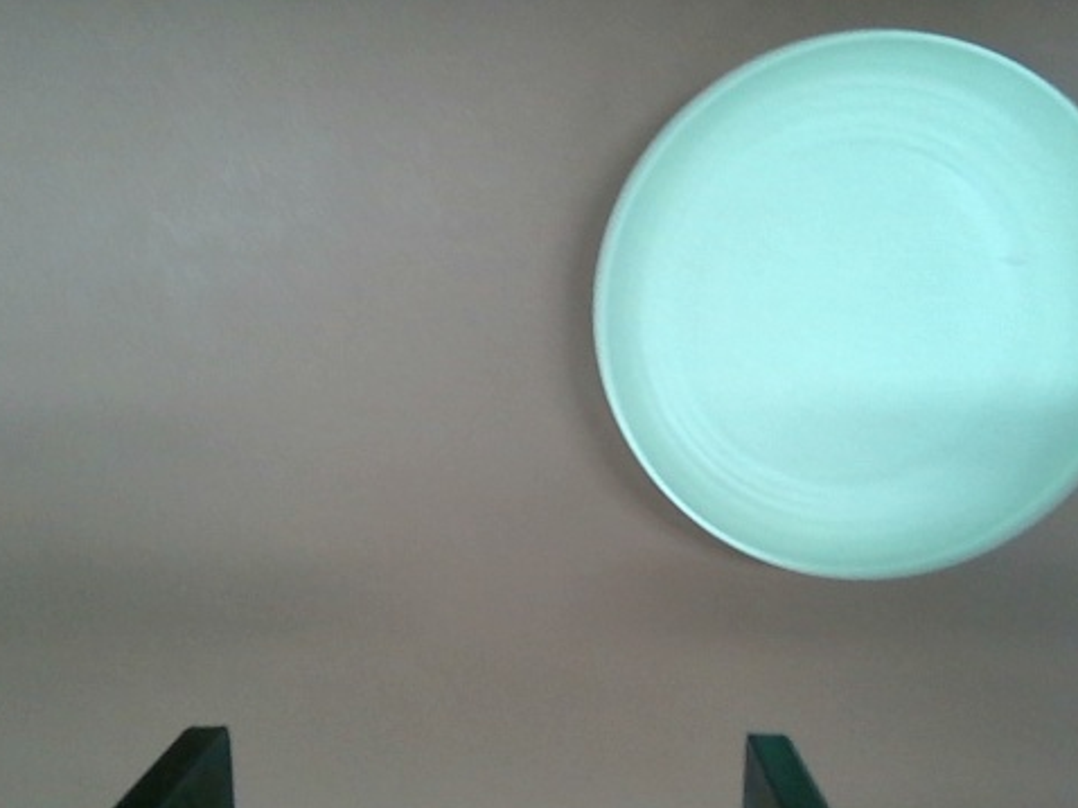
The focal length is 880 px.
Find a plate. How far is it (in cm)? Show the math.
Position in the image: (876, 278)
Endpoints: (873, 32), (873, 576)
Size in the image = 576 - 32 = 544 px
True size ~ 22.7 cm
Depth = focal length * true size / size in the image = 880 * 22.7 / 544 = 36.7 cm
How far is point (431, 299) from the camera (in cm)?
40.4
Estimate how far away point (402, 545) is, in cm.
42.5
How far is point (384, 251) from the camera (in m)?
0.403
